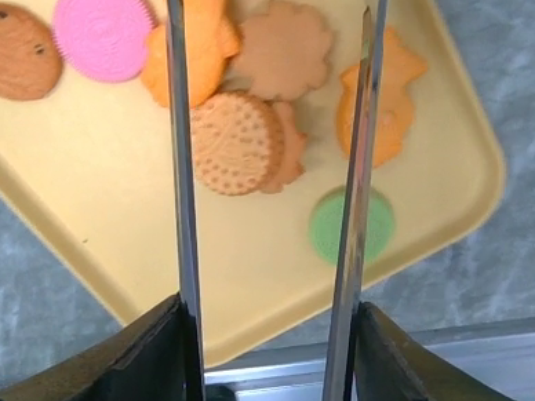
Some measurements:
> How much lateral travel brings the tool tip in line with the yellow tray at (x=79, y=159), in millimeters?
Left 102 mm.
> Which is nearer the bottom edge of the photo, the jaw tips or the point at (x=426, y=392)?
The point at (x=426, y=392).
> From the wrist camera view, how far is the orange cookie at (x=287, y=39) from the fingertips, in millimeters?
138 mm.
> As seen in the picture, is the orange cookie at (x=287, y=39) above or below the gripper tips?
Above.
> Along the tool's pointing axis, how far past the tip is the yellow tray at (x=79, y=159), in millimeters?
121 mm.
